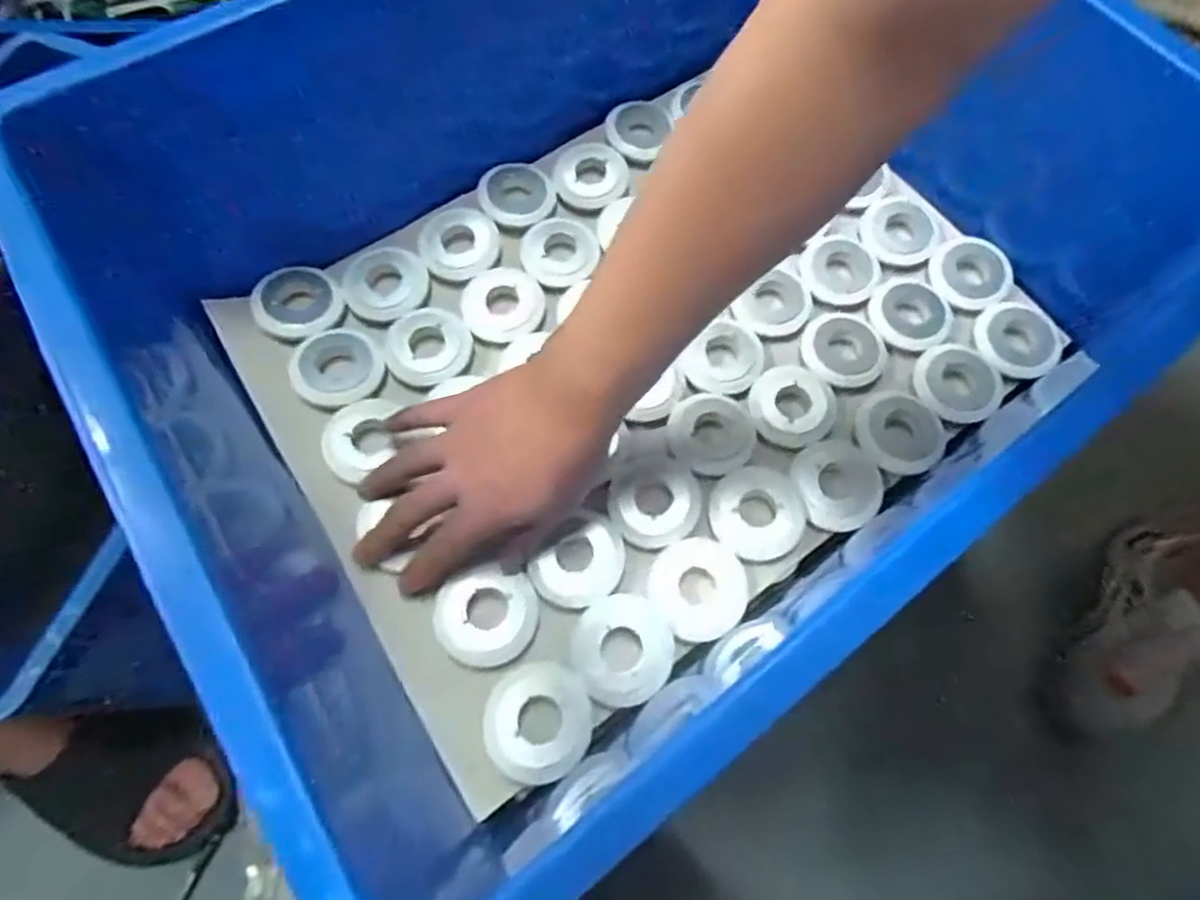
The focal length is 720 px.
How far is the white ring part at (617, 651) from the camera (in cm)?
40.7
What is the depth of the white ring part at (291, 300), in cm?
48.3
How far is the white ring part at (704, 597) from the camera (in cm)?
42.0
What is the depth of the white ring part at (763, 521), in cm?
44.2
